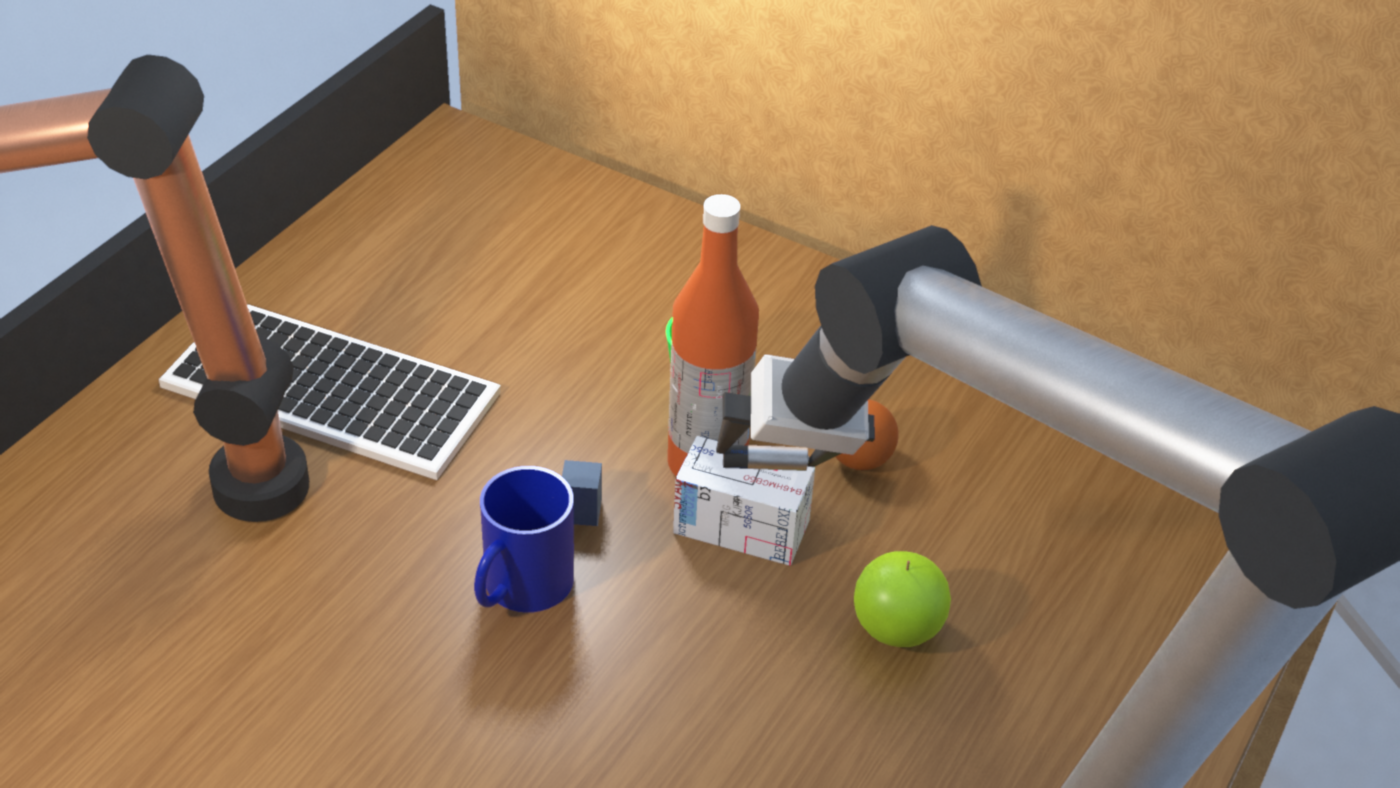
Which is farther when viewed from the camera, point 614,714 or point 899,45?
point 899,45

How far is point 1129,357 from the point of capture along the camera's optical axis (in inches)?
40.74

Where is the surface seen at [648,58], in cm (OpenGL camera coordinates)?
(-5.6, 36.7, -205.2)

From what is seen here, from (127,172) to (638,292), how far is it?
0.634 metres

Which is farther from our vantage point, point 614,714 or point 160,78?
point 614,714

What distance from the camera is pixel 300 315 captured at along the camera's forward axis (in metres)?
1.901

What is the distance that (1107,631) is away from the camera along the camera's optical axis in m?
1.638

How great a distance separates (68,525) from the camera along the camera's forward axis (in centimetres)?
168.3

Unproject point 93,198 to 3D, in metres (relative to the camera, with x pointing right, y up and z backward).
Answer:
(-1.148, 0.370, -3.552)

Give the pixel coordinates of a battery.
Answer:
(766,458)

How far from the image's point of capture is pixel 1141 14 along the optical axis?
5.595 feet

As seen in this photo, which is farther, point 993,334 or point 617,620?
point 617,620

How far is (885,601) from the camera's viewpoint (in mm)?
1570

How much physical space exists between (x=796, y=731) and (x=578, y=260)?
0.638 m

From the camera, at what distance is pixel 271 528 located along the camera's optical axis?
1689mm

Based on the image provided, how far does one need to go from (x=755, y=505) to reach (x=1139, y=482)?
389 millimetres

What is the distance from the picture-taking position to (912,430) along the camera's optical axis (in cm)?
181.3

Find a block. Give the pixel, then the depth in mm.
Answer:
(584, 490), 1675 mm

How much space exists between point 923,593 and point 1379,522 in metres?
0.708
